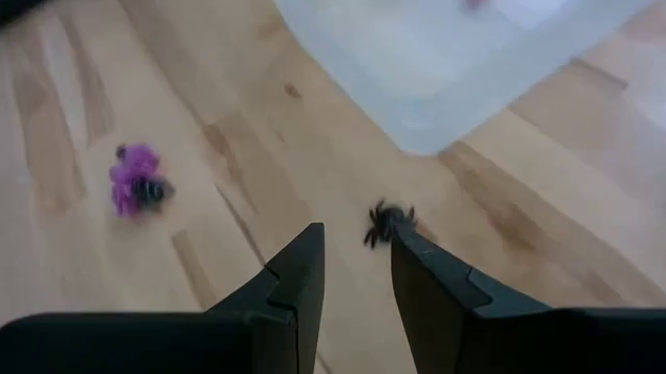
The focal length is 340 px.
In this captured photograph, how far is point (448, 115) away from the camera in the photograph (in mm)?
215

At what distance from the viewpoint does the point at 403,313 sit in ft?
0.307

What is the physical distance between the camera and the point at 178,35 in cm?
32.2

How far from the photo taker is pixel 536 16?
232 millimetres

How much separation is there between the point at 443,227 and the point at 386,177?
4.5cm

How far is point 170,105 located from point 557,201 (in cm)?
28.2

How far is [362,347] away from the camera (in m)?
0.169

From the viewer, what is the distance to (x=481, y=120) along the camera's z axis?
20.8 cm

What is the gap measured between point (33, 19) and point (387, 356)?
21.41 inches

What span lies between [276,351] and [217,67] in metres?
0.287

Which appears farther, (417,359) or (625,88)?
(625,88)

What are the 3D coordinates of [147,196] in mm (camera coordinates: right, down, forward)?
(-127, 7, 231)

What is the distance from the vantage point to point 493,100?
0.211 metres

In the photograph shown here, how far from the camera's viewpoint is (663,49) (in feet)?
0.656

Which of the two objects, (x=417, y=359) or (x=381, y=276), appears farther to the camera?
(x=381, y=276)

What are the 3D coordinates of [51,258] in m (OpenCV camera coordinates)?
(-0.201, 0.051, 0.240)
